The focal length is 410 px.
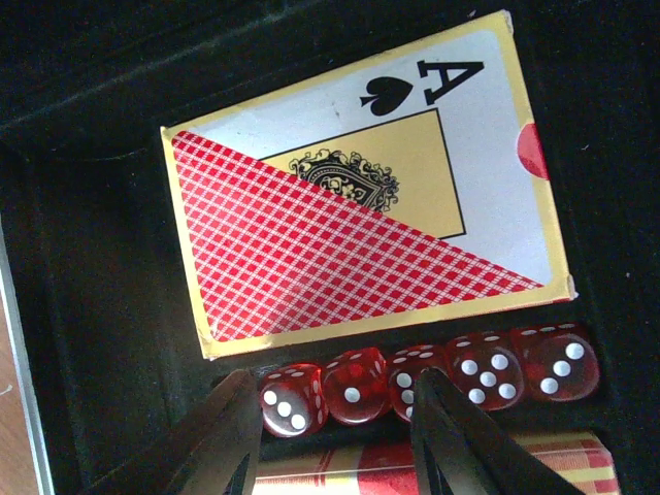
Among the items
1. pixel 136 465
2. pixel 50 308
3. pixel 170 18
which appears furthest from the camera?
pixel 50 308

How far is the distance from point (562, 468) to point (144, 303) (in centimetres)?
12.5

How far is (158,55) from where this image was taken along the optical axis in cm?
9.3

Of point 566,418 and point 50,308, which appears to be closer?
point 566,418

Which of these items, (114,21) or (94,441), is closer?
(114,21)

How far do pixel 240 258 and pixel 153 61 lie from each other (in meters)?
0.051

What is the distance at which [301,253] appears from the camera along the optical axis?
0.319ft

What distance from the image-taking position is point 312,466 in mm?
103

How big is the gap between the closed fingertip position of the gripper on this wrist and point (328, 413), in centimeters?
1.6

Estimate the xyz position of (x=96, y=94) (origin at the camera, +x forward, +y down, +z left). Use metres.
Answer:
(0.100, -0.038, 0.058)

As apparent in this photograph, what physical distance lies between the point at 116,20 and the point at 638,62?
12.4 cm

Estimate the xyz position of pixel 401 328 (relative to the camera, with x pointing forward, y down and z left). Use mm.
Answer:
(101, 20, -18)

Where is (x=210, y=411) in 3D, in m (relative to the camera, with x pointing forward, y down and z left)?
(0.068, 0.028, 0.020)

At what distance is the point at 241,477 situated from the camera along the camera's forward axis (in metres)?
0.080

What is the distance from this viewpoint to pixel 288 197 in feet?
0.321

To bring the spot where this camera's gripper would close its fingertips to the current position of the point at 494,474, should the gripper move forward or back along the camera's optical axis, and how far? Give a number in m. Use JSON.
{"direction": "back", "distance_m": 0.044}

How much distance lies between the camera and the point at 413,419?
94 millimetres

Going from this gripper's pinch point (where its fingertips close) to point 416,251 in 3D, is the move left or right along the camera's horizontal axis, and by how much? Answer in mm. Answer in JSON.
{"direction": "right", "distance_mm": 18}

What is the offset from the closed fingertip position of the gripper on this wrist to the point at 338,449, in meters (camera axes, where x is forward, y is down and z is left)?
(0.011, 0.020, -0.001)

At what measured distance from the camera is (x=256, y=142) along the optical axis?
0.100 meters

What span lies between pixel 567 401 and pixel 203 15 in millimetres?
120

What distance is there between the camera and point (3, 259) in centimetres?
11.5

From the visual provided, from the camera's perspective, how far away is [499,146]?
86 millimetres

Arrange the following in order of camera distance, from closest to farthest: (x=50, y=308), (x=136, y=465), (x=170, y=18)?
(x=136, y=465) < (x=170, y=18) < (x=50, y=308)

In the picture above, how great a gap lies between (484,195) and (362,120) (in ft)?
0.105

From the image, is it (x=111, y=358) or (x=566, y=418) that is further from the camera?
(x=111, y=358)
